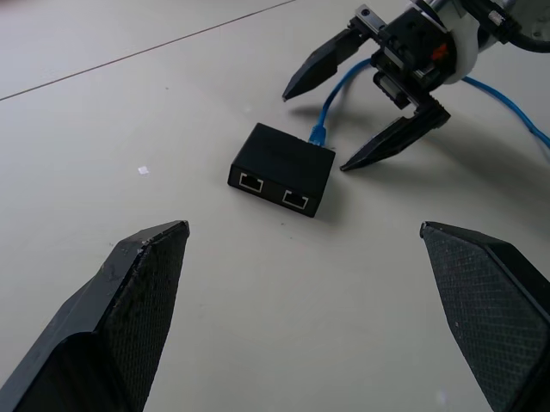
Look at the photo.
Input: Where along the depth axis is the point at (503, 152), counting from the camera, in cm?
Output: About 30.0 centimetres from the camera.
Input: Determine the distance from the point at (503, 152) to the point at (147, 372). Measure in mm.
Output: Looks like 336 millimetres.
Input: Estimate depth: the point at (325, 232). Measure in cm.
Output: It's about 20.6 centimetres away.
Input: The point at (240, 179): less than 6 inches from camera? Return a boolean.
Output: false
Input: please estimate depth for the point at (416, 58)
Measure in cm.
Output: Roughly 22.6 centimetres.
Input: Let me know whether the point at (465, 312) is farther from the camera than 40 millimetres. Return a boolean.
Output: true
